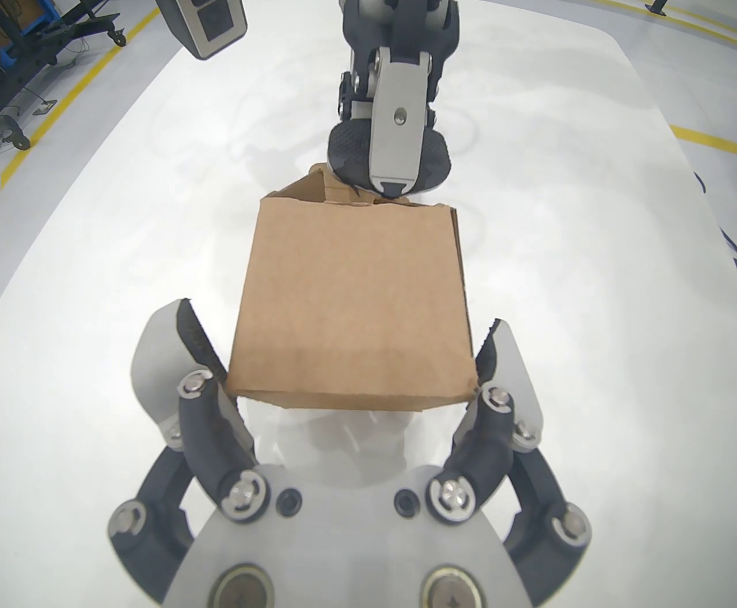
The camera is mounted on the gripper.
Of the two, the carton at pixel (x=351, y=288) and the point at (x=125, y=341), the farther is the point at (x=125, y=341).
